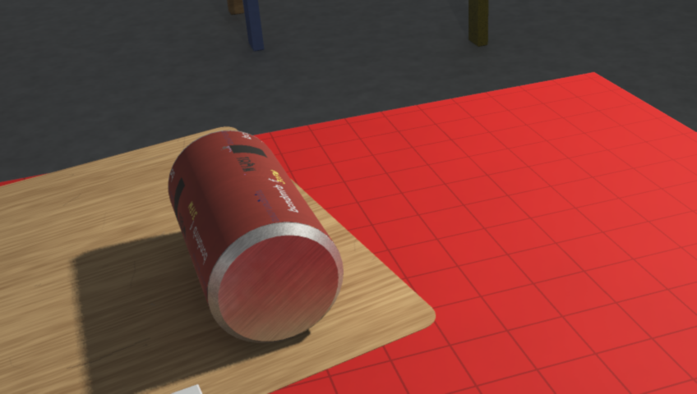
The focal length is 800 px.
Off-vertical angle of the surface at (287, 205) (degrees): 65°
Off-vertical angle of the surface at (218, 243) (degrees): 47°
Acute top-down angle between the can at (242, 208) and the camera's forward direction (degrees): 18°
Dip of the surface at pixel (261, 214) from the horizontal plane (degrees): 1°
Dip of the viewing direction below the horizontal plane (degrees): 29°
